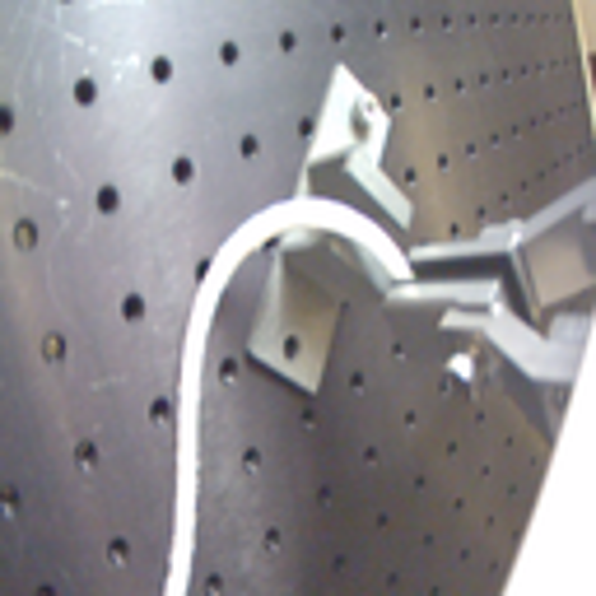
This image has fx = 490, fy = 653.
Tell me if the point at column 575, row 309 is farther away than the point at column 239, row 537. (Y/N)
Y

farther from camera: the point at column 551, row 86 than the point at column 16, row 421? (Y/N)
Y

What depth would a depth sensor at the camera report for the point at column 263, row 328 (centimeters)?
15.6 centimeters

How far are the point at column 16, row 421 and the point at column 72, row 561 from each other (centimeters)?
3.5 centimeters

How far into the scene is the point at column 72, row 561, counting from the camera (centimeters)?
12.3 centimeters

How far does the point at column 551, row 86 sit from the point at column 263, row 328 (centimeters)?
25.4 centimeters

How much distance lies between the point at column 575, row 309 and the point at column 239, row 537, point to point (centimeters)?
26.8 centimeters

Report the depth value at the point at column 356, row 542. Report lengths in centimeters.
18.7 centimeters

